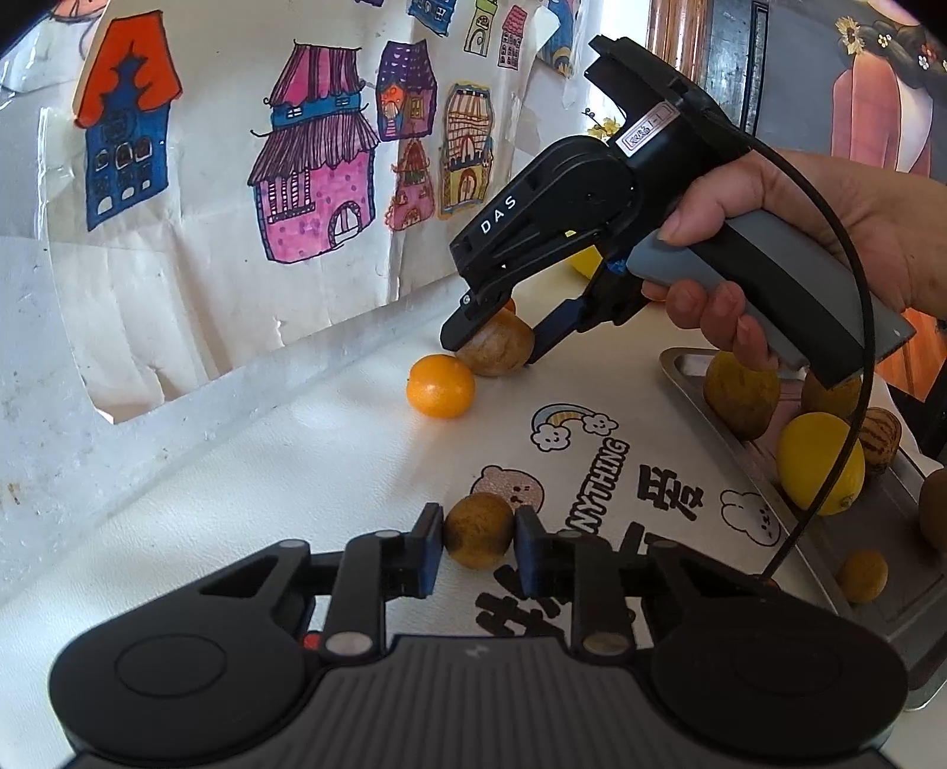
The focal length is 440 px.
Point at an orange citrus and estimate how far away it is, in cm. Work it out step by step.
Pixel: (440, 385)
Edge pixels: (406, 386), (475, 386)
Apparent size = 475 - 406 = 69 px
Real size ≈ 3.6 cm
Distance = focal length × real size / apparent size = 440 × 3.6 / 69 = 23.0 cm
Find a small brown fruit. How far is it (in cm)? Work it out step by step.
Pixel: (478, 530)
Edge pixels: (473, 569), (483, 492)
Apparent size = √((483 - 473)² + (569 - 492)²) = 78 px
Real size ≈ 2.7 cm
Distance = focal length × real size / apparent size = 440 × 2.7 / 78 = 15.2 cm
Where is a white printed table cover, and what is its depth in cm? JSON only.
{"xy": [296, 503], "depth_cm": 17.2}
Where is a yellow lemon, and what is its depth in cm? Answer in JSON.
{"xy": [820, 462], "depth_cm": 17.7}
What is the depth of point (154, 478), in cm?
16.2
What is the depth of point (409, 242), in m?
0.26
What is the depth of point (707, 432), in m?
0.25
